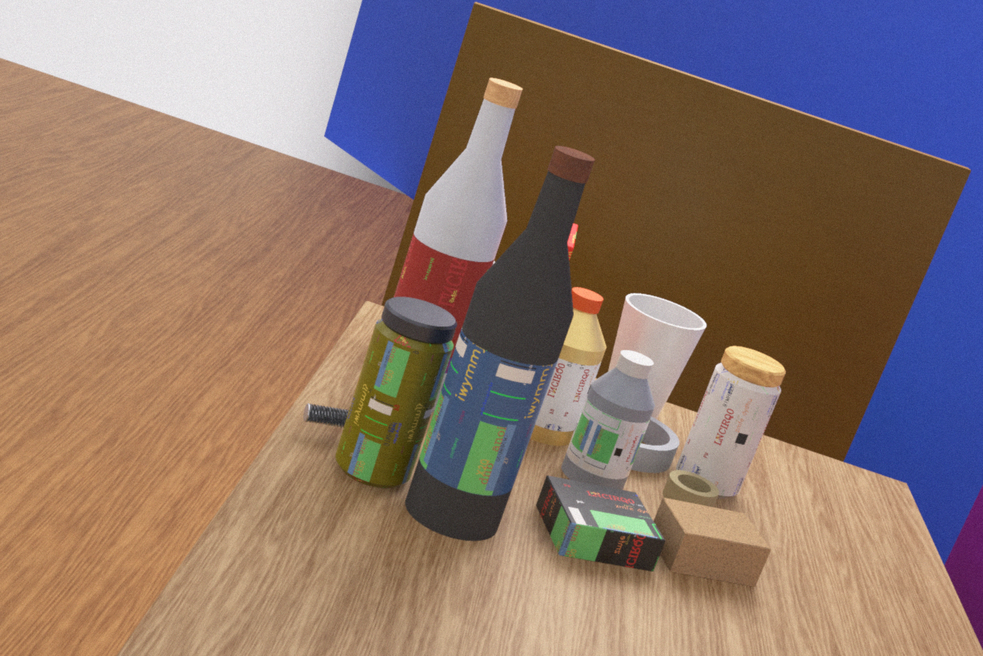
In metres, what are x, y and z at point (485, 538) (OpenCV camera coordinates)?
(-0.004, 0.162, 1.051)

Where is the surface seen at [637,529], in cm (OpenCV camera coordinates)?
(11.5, 15.9, 108.2)

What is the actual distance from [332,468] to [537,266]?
0.800ft

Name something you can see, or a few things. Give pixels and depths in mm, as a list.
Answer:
- cup (658, 340): 1350 mm

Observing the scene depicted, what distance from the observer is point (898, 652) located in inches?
43.02

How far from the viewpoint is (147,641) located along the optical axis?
801 millimetres

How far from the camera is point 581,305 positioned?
124.0cm

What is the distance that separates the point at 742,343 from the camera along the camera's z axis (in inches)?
69.24

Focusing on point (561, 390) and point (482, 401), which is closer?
point (482, 401)

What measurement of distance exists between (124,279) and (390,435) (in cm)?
304.7

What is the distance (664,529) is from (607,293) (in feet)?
2.196

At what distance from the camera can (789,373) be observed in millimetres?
1764

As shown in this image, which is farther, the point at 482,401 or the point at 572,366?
the point at 572,366

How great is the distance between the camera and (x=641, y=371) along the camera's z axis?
3.872ft

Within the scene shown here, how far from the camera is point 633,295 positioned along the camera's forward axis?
1.401 m

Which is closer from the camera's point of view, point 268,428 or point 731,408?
point 731,408

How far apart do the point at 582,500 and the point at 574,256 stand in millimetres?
688

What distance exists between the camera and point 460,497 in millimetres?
1026
